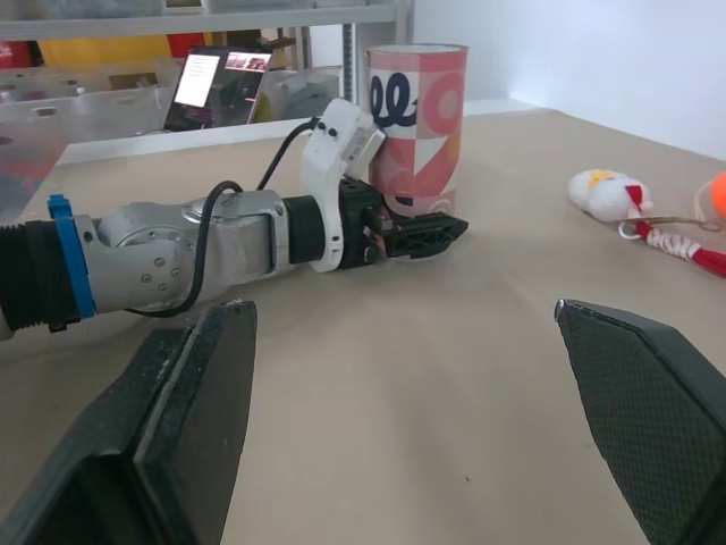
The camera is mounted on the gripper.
Given the surface at x=610, y=182 and the surface at x=689, y=480, the farther one from the lens is the surface at x=610, y=182.
Given the surface at x=319, y=311 and the surface at x=446, y=393, the farther one from the lens is the surface at x=319, y=311.
Given the surface at x=473, y=384 and the surface at x=590, y=388, the farther one from the lens is the surface at x=473, y=384.
The direct distance between the surface at x=446, y=393 and the surface at x=590, y=388 works out to 15.3 cm.
Between the surface at x=650, y=487 and the surface at x=473, y=384, the distance is 17.3 cm.
The camera is separated from the surface at x=650, y=487 by 7.1 cm.
The distance of the surface at x=689, y=480 from the surface at x=610, y=182 is about 38.2 cm.
